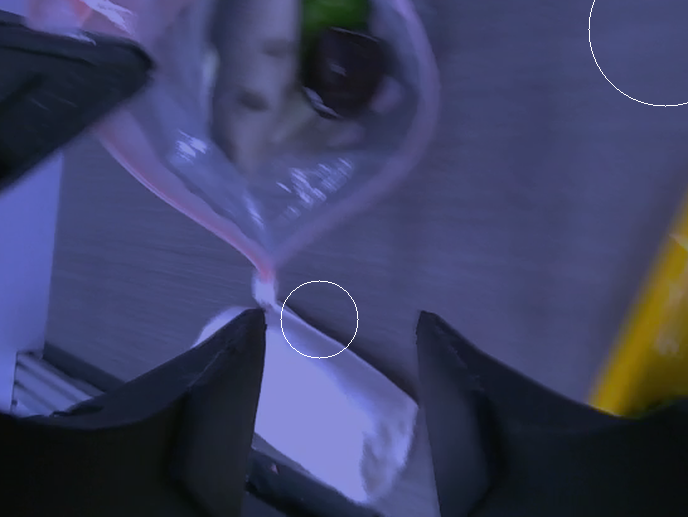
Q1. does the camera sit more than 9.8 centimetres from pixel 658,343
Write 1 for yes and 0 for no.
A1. 1

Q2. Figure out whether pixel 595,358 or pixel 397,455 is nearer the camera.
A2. Comparing how far pixel 397,455 and pixel 595,358 are from the camera, the nearer is pixel 595,358.

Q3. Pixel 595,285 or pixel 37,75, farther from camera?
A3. Of pixel 595,285 and pixel 37,75, the one with the larger depth is pixel 595,285.

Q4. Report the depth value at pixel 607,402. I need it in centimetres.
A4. The range from the camera to pixel 607,402 is 22.7 centimetres.

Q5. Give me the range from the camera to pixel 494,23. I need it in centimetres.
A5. In this image, the depth of pixel 494,23 is roughly 32.9 centimetres.

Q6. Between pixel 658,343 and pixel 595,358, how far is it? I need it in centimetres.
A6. The real-world distance between pixel 595,358 and pixel 658,343 is approximately 6.7 centimetres.

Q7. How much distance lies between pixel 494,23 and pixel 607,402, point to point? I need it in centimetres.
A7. As the crow flies, pixel 494,23 to pixel 607,402 is 24.8 centimetres.

